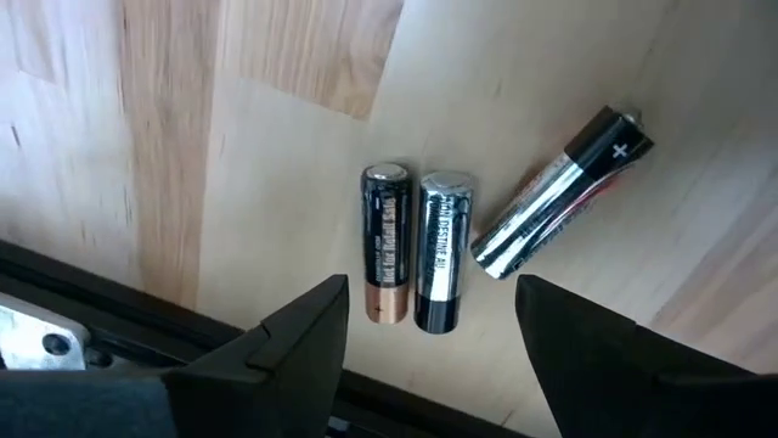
Aim at the batteries at x=443, y=252 image vertical direction: up
the batteries at x=443, y=252 horizontal offset from tool tip: right by 0.3 centimeters
